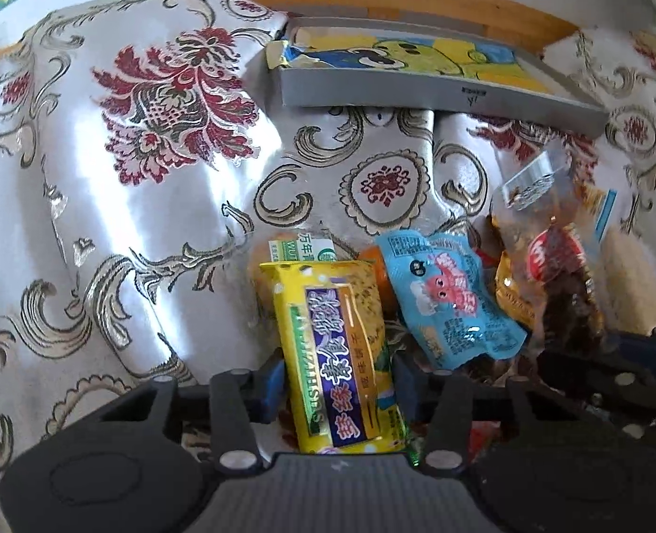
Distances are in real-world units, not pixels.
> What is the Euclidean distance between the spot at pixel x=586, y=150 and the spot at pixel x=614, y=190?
50 millimeters
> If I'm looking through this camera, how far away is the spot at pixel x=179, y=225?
205 millimeters
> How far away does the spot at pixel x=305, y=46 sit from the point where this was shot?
362 millimeters
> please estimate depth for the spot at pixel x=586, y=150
264 millimeters
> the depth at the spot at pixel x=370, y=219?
228 millimeters
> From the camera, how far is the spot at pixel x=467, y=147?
257 millimeters
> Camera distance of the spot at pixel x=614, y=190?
245 millimeters
